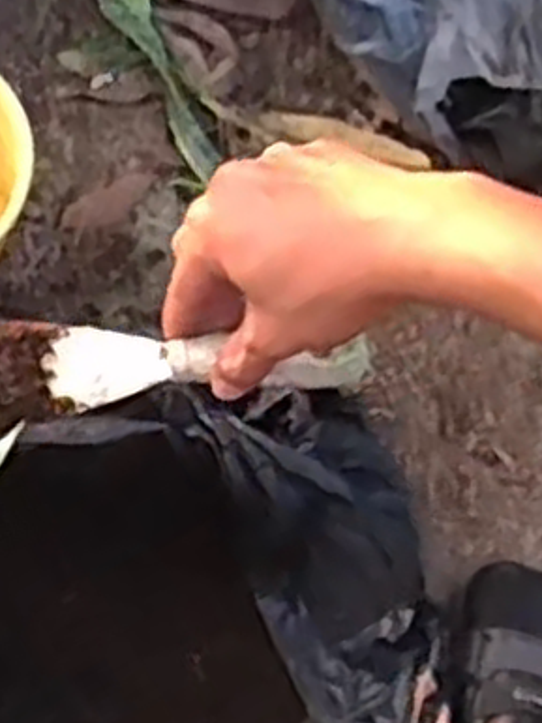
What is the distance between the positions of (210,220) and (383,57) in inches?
17.30

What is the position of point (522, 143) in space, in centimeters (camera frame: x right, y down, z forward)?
(17.1, -14.8, 92.1)

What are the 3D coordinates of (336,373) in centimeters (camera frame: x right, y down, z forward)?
(2.9, 0.6, 58.3)

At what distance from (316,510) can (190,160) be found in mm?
304

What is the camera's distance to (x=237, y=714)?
31.29 inches

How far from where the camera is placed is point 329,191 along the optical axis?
490 mm

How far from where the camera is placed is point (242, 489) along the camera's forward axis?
762mm

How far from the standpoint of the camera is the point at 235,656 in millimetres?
806

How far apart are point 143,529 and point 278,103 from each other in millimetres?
350

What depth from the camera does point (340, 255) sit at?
491mm

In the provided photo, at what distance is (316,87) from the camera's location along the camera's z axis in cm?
98.9

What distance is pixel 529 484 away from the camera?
2.955 feet

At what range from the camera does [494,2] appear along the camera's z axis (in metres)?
0.865

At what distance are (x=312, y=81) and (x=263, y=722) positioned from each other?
1.563 feet

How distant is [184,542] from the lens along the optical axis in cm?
81.9

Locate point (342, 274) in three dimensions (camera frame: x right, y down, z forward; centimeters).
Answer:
(2.6, -3.2, 49.3)

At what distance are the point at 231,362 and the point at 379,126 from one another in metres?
0.465

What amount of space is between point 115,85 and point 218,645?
1.394 ft
